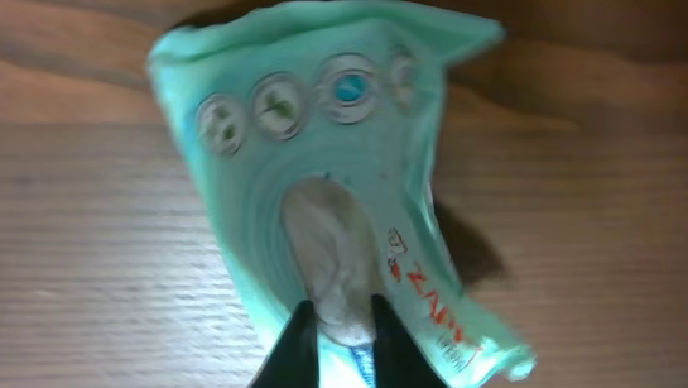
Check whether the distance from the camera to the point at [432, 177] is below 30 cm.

yep

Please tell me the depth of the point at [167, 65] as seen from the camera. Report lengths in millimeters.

It's about 106 mm away.

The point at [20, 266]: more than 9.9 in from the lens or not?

nope

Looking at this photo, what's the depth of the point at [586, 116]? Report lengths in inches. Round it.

Roughly 5 in.

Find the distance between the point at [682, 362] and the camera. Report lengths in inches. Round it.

The camera is 6 in from the point at [682, 362].

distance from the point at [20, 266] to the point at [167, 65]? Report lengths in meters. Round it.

Roughly 0.08 m in a straight line.

